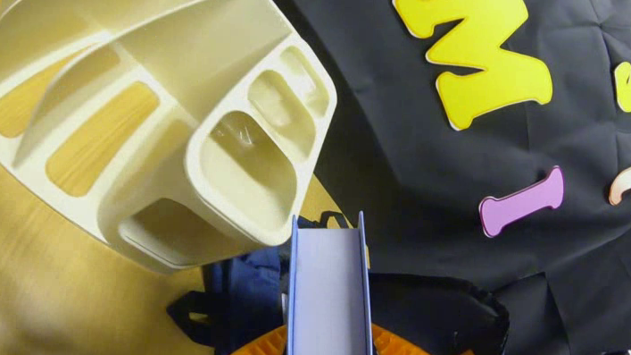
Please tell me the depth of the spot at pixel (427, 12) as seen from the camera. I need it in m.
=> 0.393 meters
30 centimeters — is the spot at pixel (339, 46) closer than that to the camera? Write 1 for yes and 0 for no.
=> 0
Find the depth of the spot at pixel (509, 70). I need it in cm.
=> 43.1 centimeters
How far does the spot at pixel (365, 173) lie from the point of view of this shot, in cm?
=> 62.9 centimeters
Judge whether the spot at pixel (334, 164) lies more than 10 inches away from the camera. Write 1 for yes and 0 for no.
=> 1
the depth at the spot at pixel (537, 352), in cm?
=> 58.7 centimeters
